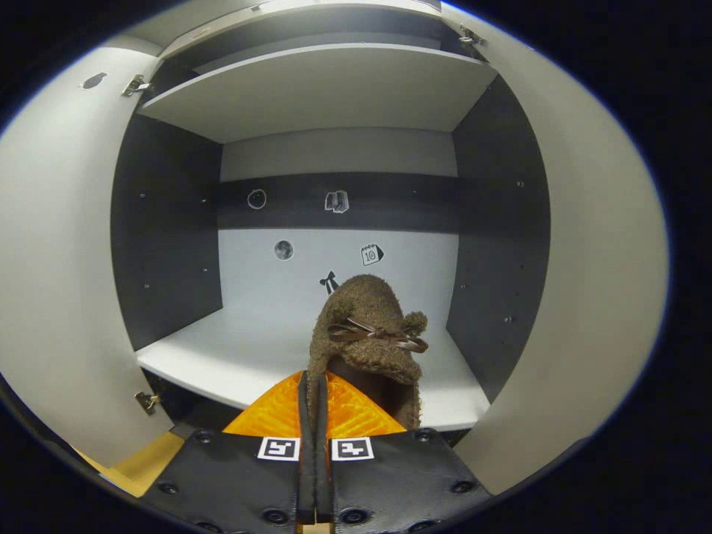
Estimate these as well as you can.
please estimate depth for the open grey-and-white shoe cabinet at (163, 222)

Roughly 28.8 cm from the viewpoint.

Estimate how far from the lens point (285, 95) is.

Looks like 25.8 cm.

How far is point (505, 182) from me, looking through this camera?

Point (505, 182) sits about 22.8 cm away.

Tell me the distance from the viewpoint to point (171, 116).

Its depth is about 22.5 cm.

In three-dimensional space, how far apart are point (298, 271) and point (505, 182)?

roughly 39.8 cm

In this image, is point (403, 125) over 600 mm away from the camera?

no

